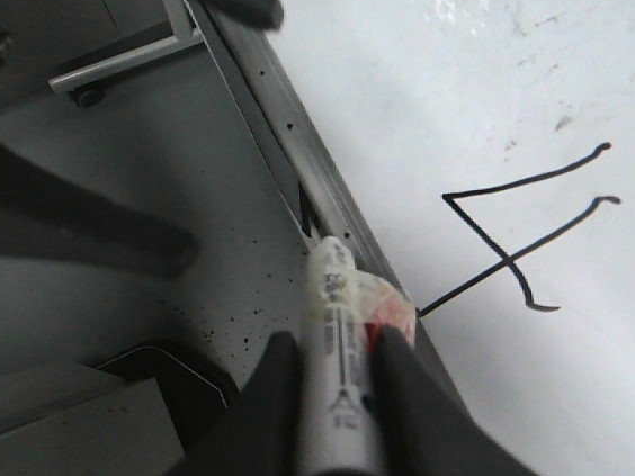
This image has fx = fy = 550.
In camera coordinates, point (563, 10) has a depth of 19.1 centimetres.
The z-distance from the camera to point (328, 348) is 10.7 centimetres.
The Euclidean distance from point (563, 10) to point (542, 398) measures 14.1 centimetres.
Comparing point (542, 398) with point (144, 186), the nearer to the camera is point (542, 398).
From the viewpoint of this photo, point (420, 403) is 8.4 centimetres away.
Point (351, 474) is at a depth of 7.7 centimetres.
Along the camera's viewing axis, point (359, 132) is 24.6 centimetres out.
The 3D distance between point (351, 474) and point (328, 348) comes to 3.2 centimetres.
